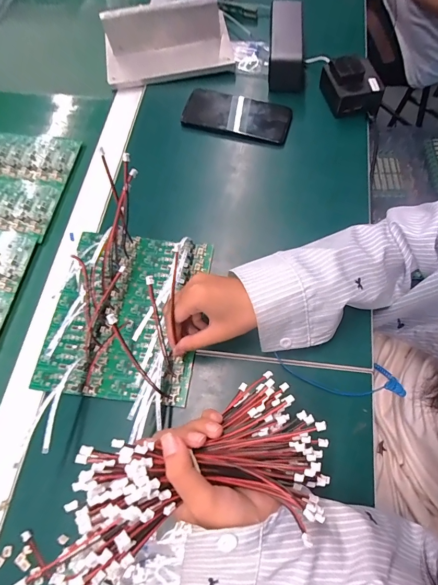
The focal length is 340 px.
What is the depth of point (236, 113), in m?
0.489
